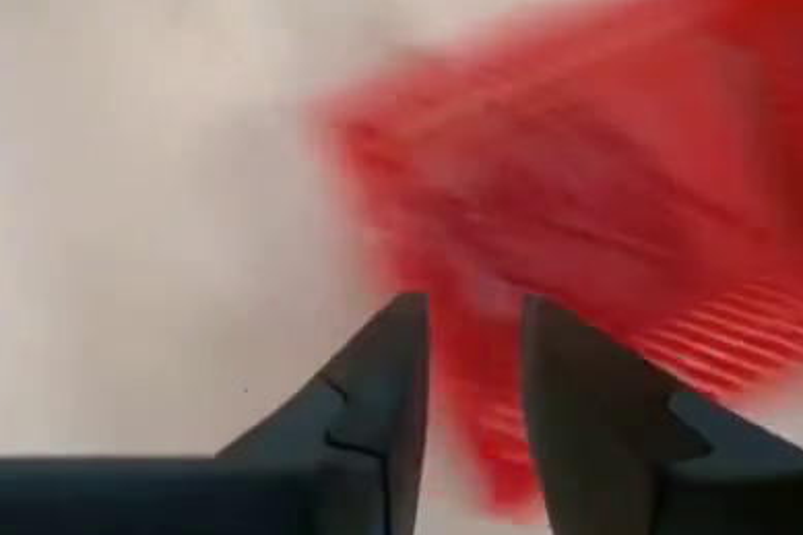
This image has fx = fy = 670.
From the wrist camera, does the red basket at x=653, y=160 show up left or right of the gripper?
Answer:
right
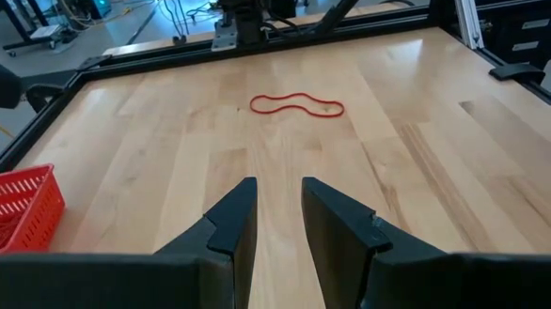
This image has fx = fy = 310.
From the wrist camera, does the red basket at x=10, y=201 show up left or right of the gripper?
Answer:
left
